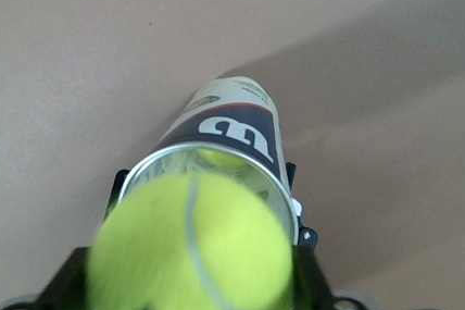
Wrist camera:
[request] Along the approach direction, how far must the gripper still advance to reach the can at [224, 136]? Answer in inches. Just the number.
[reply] 0.9
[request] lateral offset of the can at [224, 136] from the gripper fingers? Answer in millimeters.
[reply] right: 13
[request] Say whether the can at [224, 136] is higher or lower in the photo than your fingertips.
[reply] higher
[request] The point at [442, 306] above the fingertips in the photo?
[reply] no
